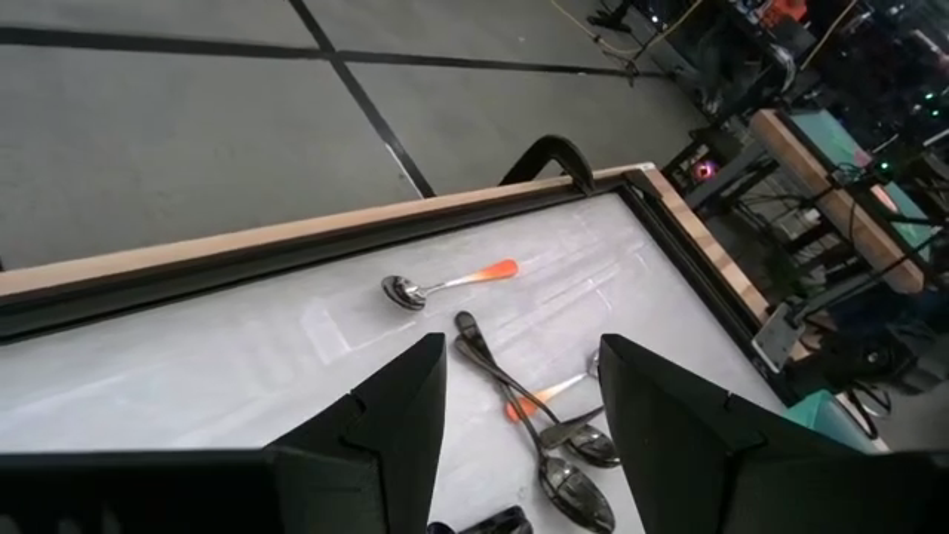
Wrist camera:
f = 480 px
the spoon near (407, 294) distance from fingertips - 28.6 centimetres
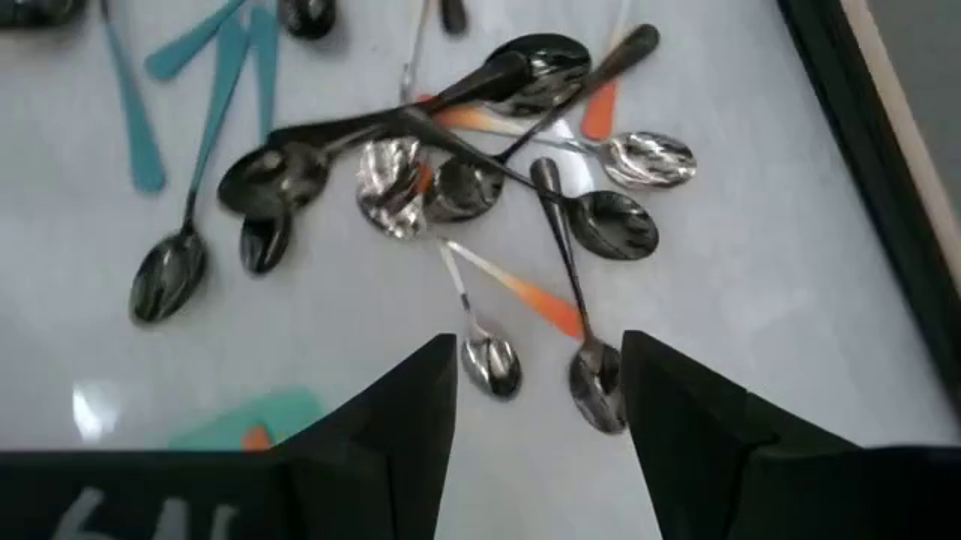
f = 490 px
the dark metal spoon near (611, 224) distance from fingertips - 20.1 centimetres
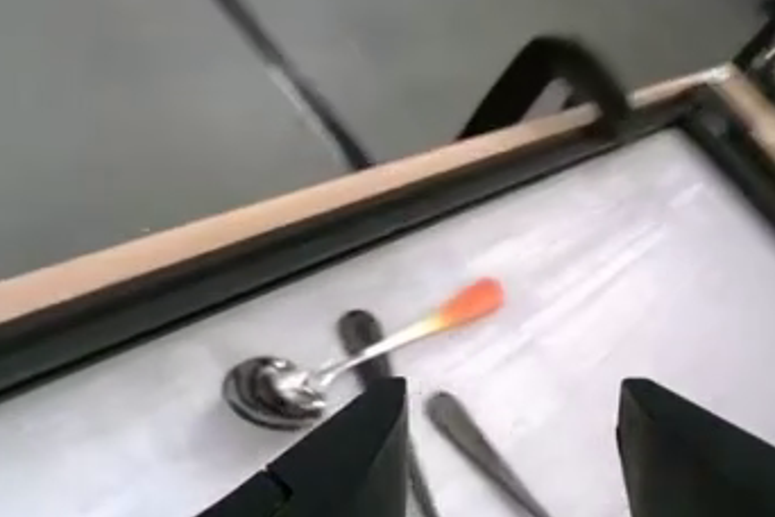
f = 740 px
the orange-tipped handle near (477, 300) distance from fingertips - 26.3 centimetres
